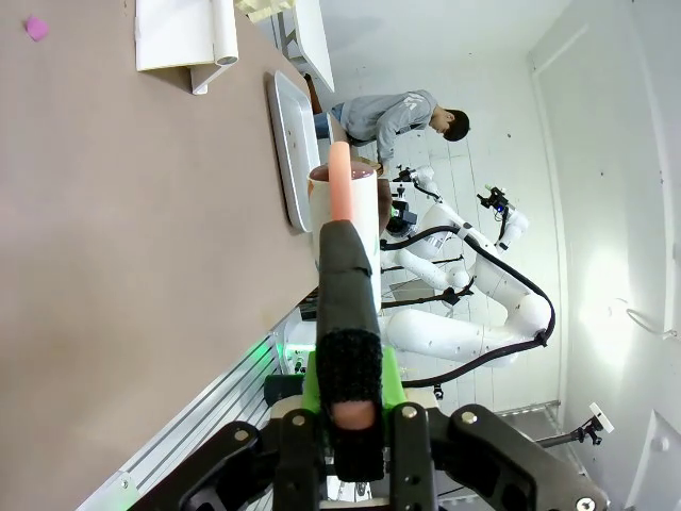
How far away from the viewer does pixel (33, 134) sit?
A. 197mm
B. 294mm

A. 197mm

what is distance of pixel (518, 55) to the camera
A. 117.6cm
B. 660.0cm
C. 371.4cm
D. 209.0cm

C. 371.4cm

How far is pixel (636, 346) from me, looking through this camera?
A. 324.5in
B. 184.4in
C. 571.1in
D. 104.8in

D. 104.8in

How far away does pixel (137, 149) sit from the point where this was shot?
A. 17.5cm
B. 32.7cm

B. 32.7cm

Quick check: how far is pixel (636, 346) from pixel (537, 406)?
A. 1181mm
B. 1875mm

B. 1875mm

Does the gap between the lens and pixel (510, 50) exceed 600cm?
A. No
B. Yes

A. No

